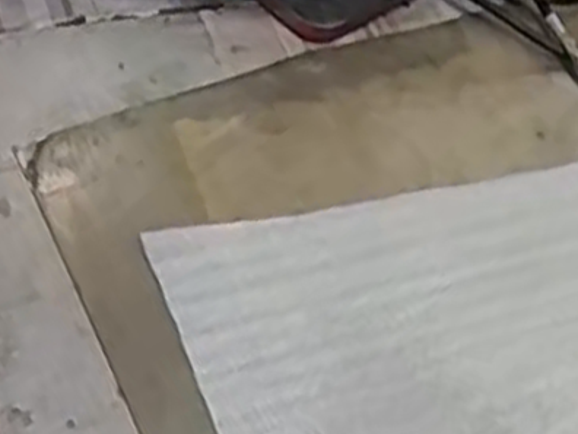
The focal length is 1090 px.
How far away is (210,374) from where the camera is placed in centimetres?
46.3

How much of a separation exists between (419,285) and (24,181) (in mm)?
193

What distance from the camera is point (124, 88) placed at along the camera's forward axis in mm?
567

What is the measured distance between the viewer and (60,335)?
0.47m

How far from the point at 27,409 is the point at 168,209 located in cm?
12.3

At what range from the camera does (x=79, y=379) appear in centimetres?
45.4

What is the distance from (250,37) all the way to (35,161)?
14.8cm

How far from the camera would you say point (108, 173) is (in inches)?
21.00

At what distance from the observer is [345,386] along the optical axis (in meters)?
0.47

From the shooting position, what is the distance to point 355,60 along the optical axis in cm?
61.6

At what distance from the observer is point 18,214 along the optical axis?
0.51m

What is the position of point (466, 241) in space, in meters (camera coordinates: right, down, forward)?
(0.084, 0.012, 0.524)

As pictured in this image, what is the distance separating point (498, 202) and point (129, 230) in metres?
0.18

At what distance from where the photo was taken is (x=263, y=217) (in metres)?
0.53

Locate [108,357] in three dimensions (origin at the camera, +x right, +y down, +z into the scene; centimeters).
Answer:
(-7.7, 6.0, 46.5)

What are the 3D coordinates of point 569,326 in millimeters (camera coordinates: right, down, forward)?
(129, 51, 504)

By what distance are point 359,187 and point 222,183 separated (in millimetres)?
69

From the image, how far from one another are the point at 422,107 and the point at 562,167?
8.1cm

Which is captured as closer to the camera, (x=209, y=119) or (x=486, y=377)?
(x=486, y=377)
